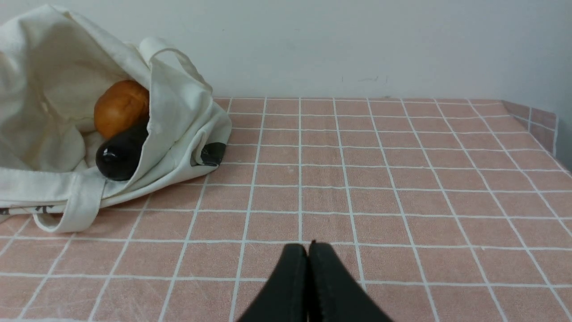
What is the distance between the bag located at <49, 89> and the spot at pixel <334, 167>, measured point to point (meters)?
Just about 0.310 meters.
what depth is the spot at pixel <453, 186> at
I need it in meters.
Around 0.444 meters.
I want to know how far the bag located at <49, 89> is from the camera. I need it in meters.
Maybe 0.416 meters.
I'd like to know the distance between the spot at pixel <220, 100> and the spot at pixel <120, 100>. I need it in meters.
About 0.173 meters apart.
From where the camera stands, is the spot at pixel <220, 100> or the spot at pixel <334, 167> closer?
Should be the spot at pixel <334, 167>.
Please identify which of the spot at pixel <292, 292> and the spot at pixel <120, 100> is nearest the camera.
That's the spot at pixel <292, 292>.
